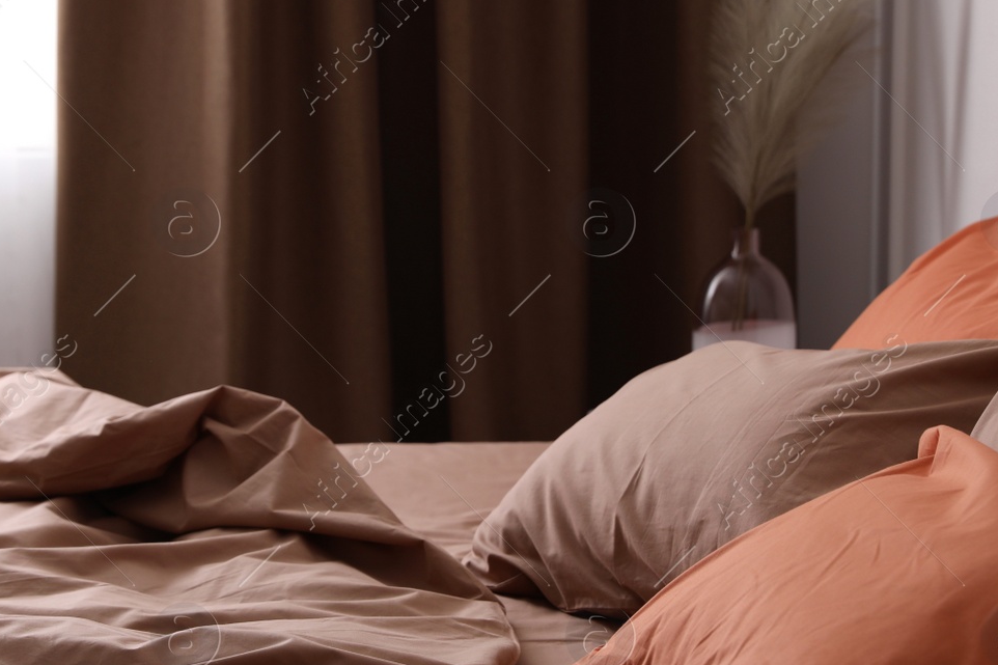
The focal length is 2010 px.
Need depth of the glass vase from the camera. Report lengths in centimetres. Roughly is fine. Return JSON.
=> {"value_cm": 282}
Need depth of pixel 293,517 from the camera. Report lengths in centimetres. Roughly is fine. Return JSON.
=> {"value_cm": 184}
Need depth of the taupe pillow near 719,460 from the camera. Report lengths in centimetres. Roughly is fine. Return JSON.
=> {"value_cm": 172}
Need depth of the orange pillow near 968,292 from the camera. Report lengths in centimetres. Roughly is fine. Return JSON.
=> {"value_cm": 202}
Need depth of pixel 86,447 from the camera. Report lengths in centimetres. Roughly is fine. Return JSON.
=> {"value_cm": 193}
Need depth of pixel 519,549 from the camera. Report lengths in centimetres. Roughly is fine. Return JSON.
=> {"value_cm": 187}
Could you estimate how far pixel 21,56 is from the camera in centimetres? Roughly is fine. Return JSON.
=> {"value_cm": 321}
Judging from the image, how far is the taupe pillow near 719,460 from the glass vase near 747,299 in centimetres? Roughly is fine. Return JSON.
=> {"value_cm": 114}
